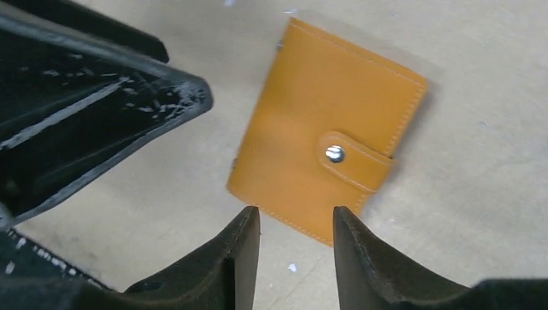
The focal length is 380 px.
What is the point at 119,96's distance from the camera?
135 mm

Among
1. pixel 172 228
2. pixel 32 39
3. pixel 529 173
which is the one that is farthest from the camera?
pixel 172 228

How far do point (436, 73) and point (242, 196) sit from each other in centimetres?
12.5

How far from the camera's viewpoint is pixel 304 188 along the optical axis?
21.0 cm

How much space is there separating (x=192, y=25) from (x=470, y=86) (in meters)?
0.159

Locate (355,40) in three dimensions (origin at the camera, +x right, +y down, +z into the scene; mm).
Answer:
(43, -60, 202)

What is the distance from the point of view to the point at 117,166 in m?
0.275

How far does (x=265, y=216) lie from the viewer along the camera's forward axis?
0.791ft

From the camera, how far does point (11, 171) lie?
126mm

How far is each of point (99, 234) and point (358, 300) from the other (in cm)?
26.3

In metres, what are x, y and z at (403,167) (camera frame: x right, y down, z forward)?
(0.071, 0.007, 0.205)

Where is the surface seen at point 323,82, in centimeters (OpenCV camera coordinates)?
(2.6, -3.7, 19.5)

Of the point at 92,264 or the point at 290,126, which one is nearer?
the point at 290,126

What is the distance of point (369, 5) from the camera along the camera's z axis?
0.643ft

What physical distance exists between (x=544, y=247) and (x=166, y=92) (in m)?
0.199

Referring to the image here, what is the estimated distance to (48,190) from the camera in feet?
0.425

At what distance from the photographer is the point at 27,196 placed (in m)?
0.127

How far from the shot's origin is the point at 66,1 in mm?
177

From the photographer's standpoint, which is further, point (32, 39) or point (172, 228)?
point (172, 228)

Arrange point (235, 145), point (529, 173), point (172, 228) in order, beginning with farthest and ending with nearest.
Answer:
point (172, 228), point (235, 145), point (529, 173)

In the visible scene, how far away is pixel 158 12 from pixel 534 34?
0.672ft

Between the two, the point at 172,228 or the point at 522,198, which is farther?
the point at 172,228
